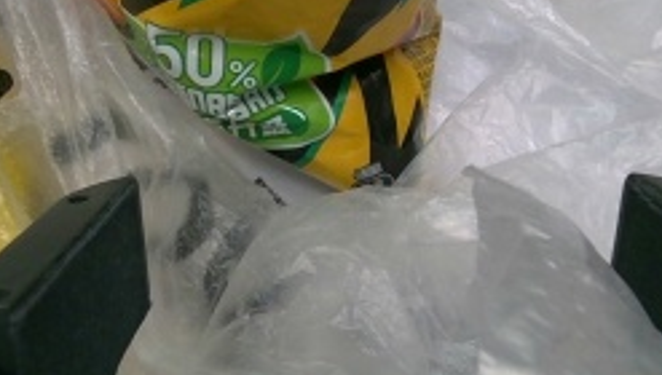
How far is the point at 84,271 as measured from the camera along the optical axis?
0.071 metres

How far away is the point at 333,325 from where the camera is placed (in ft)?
0.357

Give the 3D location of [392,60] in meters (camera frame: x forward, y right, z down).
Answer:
(0.103, 0.011, -0.023)

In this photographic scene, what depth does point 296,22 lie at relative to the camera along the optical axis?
0.294ft

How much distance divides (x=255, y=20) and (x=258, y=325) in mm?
55

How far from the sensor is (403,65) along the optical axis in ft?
0.348

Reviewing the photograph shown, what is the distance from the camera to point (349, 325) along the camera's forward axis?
109 mm

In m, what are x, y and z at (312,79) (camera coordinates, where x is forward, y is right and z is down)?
(0.099, -0.003, -0.019)

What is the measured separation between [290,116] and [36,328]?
54mm

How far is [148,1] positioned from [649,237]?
0.090 m

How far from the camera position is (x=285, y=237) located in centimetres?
11.9

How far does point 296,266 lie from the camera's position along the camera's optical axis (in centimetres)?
11.5

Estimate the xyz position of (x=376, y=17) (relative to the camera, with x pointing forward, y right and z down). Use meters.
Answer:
(0.093, 0.007, -0.027)

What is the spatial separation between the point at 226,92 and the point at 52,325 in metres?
0.048

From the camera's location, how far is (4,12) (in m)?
0.128

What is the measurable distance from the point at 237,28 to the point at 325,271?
5.0 centimetres

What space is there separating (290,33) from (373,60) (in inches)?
0.67

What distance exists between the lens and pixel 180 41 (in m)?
0.093
